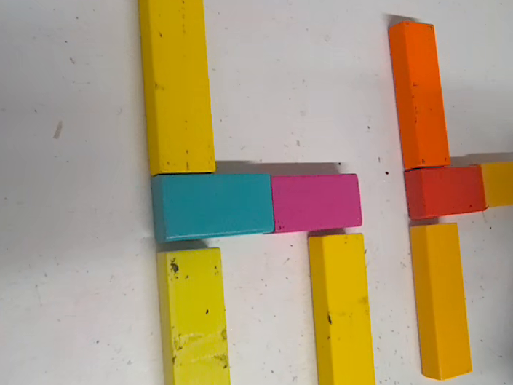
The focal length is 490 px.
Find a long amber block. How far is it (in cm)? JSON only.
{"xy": [439, 298], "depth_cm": 30.5}
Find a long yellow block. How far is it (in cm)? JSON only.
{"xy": [177, 74], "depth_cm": 23.1}
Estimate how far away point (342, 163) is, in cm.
29.3
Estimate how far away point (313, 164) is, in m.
0.283
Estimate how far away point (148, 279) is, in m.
0.231
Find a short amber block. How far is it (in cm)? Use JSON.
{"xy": [509, 183], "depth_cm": 34.9}
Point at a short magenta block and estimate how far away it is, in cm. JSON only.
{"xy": [316, 200], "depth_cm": 26.4}
